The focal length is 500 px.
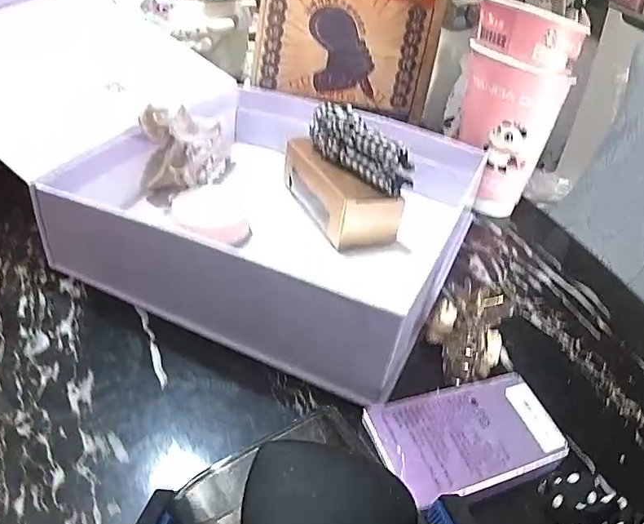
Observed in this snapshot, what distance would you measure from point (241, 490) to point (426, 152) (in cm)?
33.9

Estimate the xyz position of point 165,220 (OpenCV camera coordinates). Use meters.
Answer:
(-0.106, -0.031, 0.333)

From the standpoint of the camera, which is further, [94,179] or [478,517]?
[94,179]

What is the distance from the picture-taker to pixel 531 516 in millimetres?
188

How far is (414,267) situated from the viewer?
322 mm

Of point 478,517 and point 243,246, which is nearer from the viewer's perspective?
point 478,517

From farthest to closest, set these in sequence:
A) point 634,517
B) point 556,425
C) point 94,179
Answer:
1. point 94,179
2. point 556,425
3. point 634,517

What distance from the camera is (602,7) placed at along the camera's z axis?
2.094 meters

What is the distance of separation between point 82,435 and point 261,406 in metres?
0.084

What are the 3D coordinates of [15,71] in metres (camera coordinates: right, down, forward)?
(-0.219, -0.154, 0.303)

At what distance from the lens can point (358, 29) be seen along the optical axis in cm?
39.7

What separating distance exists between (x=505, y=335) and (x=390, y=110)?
0.236m

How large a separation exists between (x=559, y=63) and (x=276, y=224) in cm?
24.0

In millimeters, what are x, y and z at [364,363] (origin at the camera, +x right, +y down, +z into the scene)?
(19, 44, 217)

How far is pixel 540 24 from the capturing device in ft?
0.998

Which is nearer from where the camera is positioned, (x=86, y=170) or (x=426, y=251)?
(x=86, y=170)

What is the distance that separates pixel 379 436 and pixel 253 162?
0.284m

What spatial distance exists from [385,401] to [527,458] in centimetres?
7.3

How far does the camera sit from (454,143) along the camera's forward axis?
1.221 ft

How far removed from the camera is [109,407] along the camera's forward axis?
209mm

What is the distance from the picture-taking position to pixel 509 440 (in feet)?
0.665

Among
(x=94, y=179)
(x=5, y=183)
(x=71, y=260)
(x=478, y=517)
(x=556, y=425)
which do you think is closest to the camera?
(x=478, y=517)

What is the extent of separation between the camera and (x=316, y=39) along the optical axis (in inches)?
15.86
